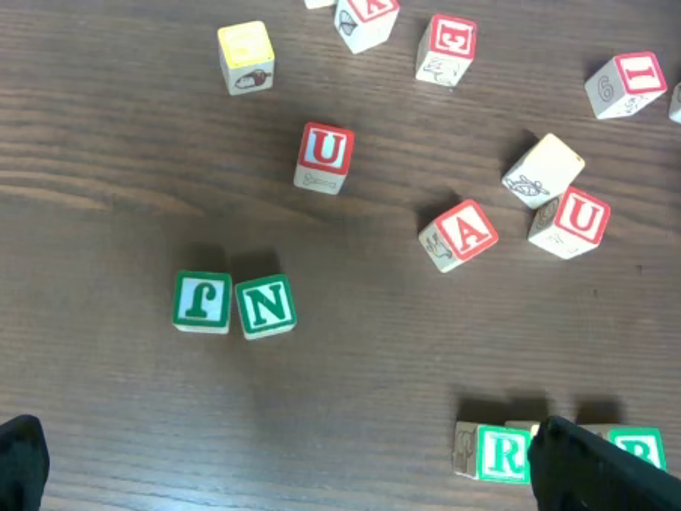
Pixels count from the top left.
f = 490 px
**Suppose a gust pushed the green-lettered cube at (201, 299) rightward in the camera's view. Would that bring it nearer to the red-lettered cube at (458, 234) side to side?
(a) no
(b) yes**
b

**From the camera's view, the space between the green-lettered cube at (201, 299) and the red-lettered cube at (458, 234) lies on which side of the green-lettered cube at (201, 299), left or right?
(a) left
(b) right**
b

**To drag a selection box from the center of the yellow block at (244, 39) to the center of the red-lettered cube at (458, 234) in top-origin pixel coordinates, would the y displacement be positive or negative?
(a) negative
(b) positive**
b

